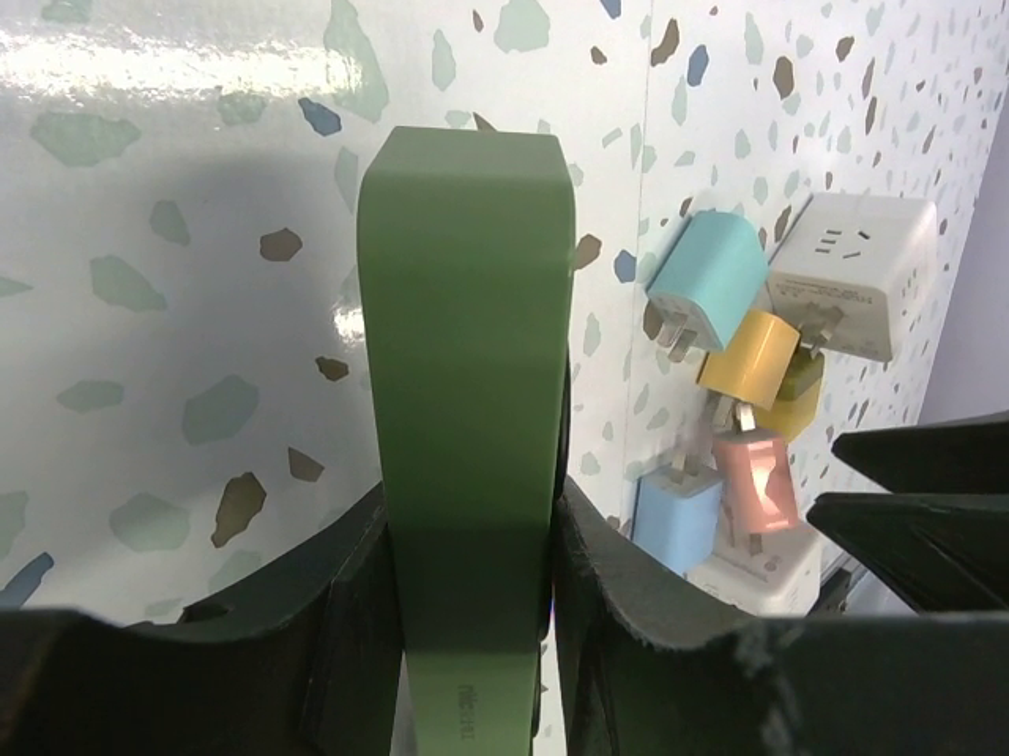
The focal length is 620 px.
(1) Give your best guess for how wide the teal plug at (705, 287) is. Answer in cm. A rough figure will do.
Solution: 4 cm
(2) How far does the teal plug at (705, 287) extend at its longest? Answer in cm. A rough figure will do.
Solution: 6 cm
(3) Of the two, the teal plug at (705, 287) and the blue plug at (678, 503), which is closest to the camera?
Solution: The teal plug
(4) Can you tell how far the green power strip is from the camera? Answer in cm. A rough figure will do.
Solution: 8 cm
